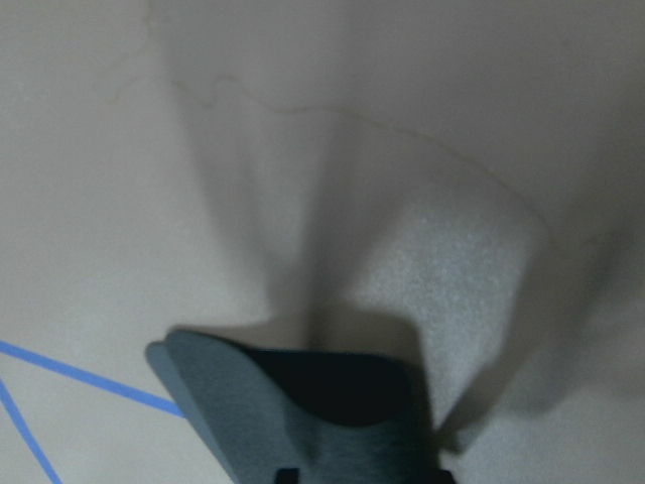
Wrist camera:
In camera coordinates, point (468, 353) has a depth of 5 in.
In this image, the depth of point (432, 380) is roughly 5 in.
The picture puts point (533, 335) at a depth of 5 in.
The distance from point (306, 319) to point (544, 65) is 4 in.
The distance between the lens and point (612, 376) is 5 in.
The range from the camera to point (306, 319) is 5 in.
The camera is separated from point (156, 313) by 6 in.
